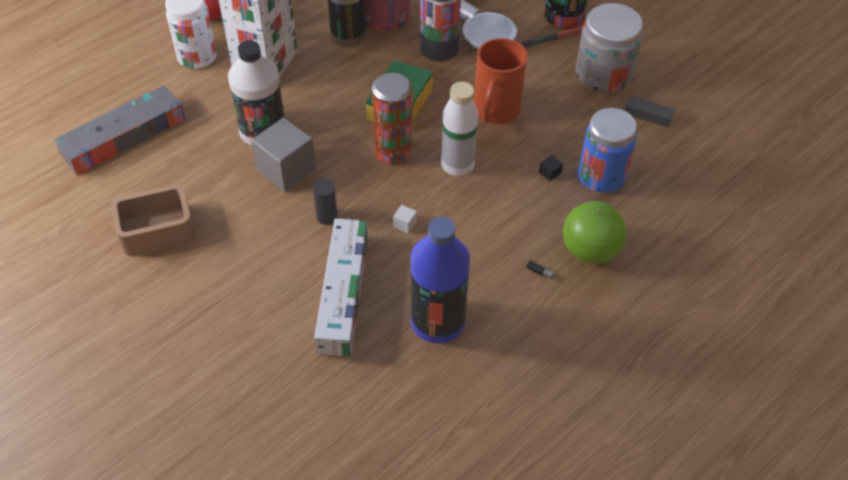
Looking at this photo, what's the depth of the tray seen at <152, 220>? Roughly is fine.
Answer: The depth is 1.3 m.
What is the distance between the camera and the block seen at <284, 154>? Roughly is fine.
Answer: 1.3 m or so.
Estimate the camera's range to point <312, 48>. Roughly is fine.
Answer: It's roughly 1.5 m from the lens.
Looking at this photo, what's the depth of the bottle seen at <459, 130>? Roughly is fine.
Answer: Maybe 1.3 m.
I'd like the distance from the camera to point <503, 216>. Roughly is fine.
Answer: The camera is 1.3 m from point <503, 216>.
